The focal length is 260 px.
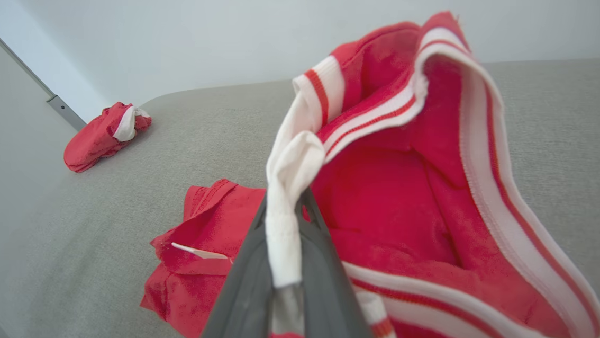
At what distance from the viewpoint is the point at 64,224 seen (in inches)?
14.05

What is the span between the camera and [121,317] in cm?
22.5

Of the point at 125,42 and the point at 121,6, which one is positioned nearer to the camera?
the point at 121,6

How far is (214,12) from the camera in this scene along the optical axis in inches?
23.78

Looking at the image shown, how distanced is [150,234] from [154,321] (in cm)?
9.5

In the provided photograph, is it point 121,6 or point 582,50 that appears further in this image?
point 121,6

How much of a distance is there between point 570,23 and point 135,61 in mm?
1033

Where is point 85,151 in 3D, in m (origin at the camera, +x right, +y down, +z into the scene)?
(-0.350, -0.029, 0.415)

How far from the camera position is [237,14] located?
0.584 m

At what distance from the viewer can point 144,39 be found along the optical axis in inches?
29.21

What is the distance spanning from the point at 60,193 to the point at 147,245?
0.303 metres

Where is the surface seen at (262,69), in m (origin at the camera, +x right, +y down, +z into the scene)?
(-0.093, -0.247, 0.657)

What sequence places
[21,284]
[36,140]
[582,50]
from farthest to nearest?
[36,140], [582,50], [21,284]

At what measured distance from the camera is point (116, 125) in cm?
40.5

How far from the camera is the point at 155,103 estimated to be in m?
0.602

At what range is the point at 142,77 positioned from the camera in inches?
33.97

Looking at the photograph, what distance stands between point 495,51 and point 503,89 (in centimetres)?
23.7

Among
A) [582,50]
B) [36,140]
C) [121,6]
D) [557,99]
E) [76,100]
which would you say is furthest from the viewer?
[76,100]

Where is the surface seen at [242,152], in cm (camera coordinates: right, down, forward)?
(-7.0, -2.0, 31.8)

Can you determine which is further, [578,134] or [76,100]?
[76,100]

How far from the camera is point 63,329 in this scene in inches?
9.45

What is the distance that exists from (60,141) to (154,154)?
3.010 ft

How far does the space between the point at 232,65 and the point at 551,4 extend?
627 mm
